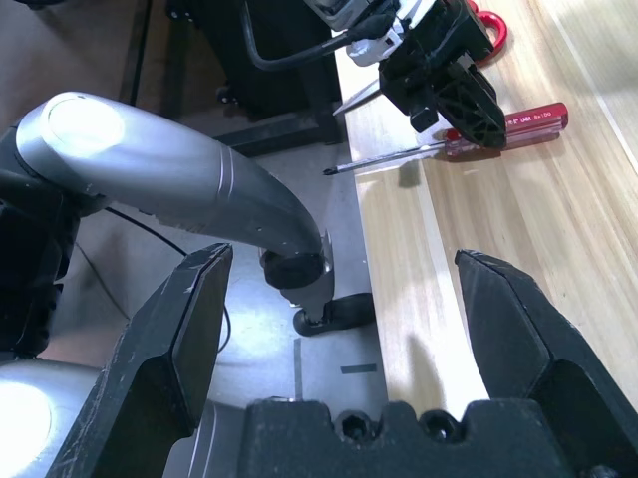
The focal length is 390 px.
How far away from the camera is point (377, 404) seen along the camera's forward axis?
0.786m

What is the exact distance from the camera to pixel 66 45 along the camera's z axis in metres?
1.575

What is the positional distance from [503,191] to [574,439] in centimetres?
22.9

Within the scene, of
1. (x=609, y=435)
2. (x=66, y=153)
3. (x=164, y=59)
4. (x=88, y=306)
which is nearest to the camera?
(x=609, y=435)

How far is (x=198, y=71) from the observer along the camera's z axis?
133.2 cm

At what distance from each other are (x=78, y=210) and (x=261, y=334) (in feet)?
2.025

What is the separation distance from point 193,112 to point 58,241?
40.85 inches

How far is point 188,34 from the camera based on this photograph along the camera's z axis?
1.440 metres

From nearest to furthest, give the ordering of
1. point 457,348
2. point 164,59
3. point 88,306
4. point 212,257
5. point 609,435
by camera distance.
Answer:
point 609,435, point 212,257, point 457,348, point 88,306, point 164,59

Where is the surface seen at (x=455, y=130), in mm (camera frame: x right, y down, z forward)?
(105, -81, 285)

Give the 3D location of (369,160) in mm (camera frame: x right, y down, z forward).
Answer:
(46, -64, 313)

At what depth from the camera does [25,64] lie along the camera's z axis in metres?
1.588

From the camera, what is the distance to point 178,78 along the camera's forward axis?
4.413 feet

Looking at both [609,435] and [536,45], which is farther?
[536,45]

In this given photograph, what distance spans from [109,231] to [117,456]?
1224mm

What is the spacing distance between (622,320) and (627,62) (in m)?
0.204

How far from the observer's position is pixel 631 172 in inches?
10.15

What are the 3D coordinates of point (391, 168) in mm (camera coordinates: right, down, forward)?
(62, -57, 306)

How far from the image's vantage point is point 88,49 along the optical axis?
1.520 m

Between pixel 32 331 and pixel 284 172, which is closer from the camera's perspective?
pixel 32 331

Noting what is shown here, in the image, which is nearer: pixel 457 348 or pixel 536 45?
pixel 457 348

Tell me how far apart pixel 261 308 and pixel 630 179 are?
78.3cm

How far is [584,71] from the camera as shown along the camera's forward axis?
0.985ft
